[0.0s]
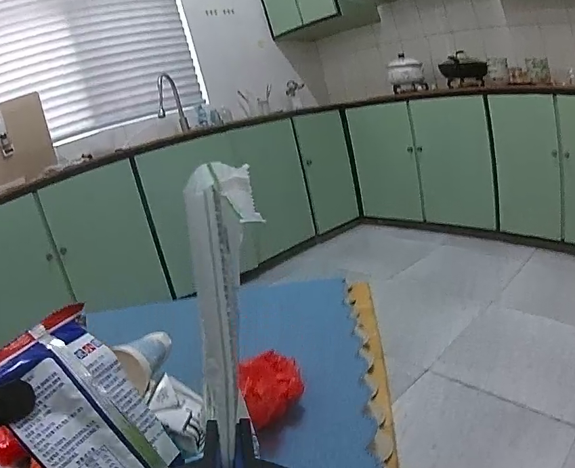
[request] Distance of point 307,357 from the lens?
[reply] Looks like 0.37 metres.
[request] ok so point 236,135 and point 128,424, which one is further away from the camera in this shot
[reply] Point 236,135 is the farther one.
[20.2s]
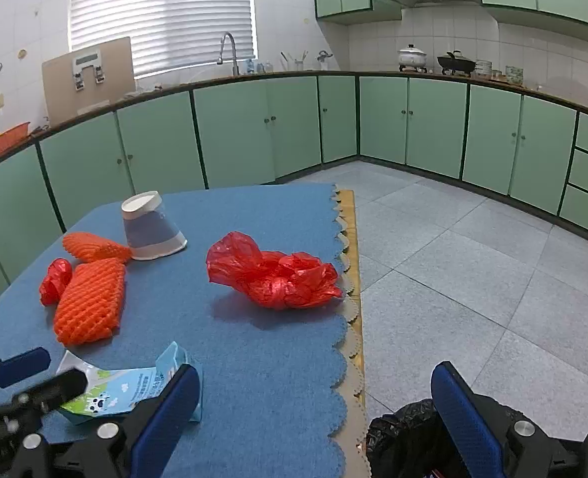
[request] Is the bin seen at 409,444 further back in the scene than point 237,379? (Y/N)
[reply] Y
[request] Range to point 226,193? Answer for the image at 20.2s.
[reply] Depth: 0.52 metres.
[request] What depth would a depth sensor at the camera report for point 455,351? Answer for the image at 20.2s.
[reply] That's 0.76 metres.
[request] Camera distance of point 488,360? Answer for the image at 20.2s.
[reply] Roughly 0.71 metres.
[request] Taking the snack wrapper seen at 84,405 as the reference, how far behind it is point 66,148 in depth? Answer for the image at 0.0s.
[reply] Roughly 1.77 metres.
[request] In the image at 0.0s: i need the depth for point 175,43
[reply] Its depth is about 2.34 metres.
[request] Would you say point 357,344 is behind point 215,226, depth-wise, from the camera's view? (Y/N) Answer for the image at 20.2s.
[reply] N
